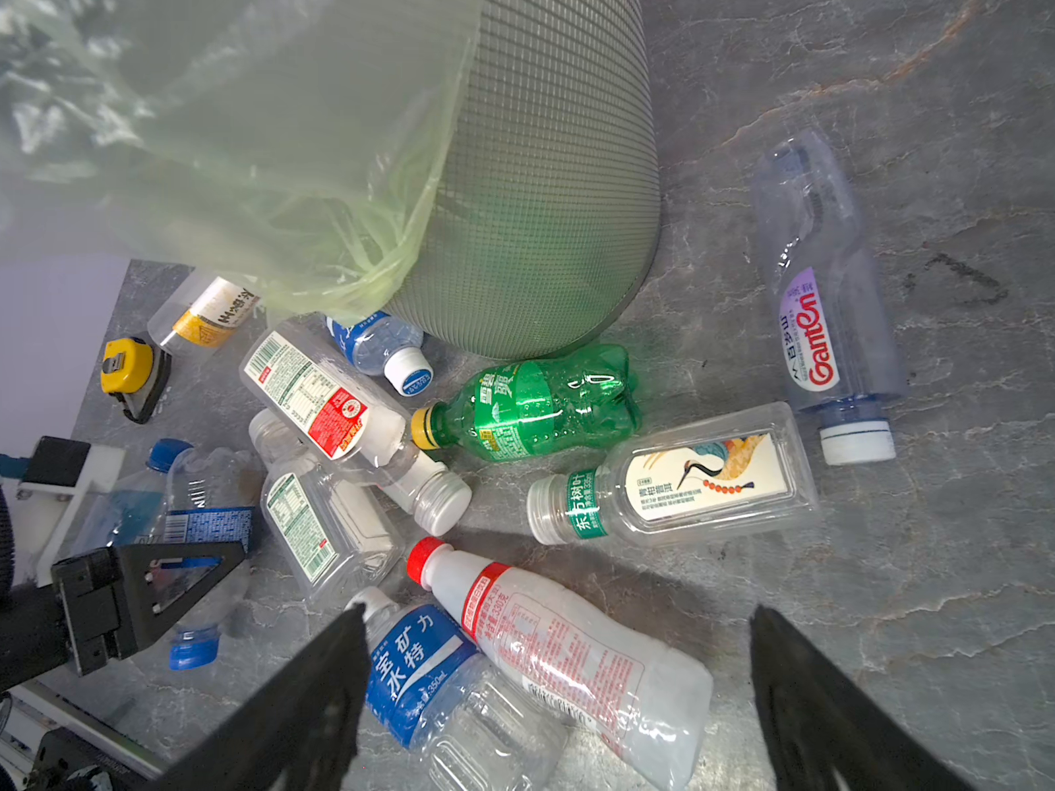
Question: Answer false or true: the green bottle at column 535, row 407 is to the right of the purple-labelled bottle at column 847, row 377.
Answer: false

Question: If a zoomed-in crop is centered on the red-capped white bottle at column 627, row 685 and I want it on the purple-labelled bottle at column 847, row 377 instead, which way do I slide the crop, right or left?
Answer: right

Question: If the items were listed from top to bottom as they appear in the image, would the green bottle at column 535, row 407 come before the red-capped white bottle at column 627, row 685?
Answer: yes

